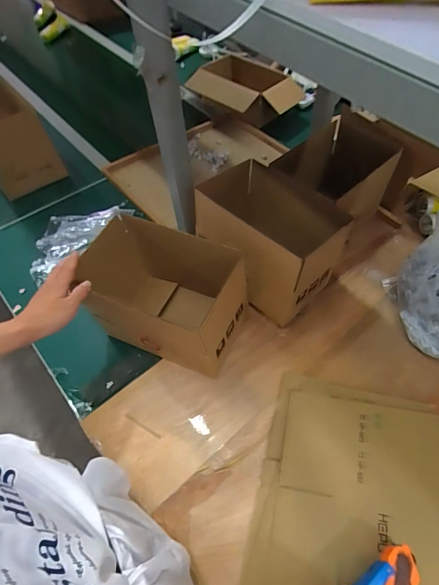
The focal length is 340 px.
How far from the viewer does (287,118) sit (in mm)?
1280

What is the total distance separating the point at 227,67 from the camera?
1276 mm

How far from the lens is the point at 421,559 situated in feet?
1.53

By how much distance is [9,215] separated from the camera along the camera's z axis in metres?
1.05

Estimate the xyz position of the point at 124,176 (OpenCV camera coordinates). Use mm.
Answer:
(-276, -341, 1104)

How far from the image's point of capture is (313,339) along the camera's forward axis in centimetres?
71.6

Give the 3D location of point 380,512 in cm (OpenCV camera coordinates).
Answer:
(26.2, 36.1, 49.8)

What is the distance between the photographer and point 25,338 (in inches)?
20.69

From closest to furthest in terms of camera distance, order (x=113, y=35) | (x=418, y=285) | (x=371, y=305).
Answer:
(x=418, y=285)
(x=371, y=305)
(x=113, y=35)

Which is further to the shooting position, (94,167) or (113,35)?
(113,35)

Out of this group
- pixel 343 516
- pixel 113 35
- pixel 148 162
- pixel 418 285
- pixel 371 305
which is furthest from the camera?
pixel 113 35

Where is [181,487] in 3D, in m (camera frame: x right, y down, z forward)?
(-0.064, 0.343, 0.577)

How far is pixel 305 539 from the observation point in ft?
1.61

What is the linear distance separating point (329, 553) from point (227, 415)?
0.28 metres

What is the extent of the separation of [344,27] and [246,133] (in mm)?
932

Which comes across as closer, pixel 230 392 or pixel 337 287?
pixel 230 392

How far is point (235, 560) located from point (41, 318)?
1.560 feet

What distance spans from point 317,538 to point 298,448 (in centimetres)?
13.7

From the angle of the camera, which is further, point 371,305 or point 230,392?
point 371,305

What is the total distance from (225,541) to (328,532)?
16.7 cm

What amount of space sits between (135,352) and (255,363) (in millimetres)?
255

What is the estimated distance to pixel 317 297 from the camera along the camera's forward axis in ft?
2.57

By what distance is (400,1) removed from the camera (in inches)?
13.69
